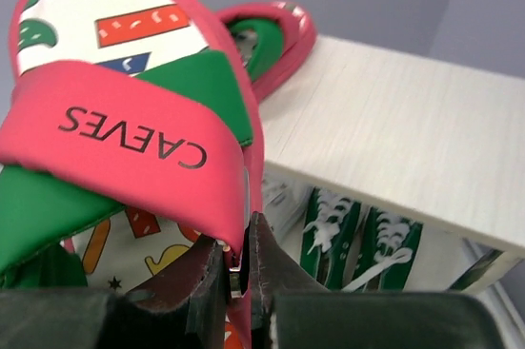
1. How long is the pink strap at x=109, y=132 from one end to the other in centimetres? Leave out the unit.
7.8
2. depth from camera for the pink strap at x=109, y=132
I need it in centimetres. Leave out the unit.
11.5
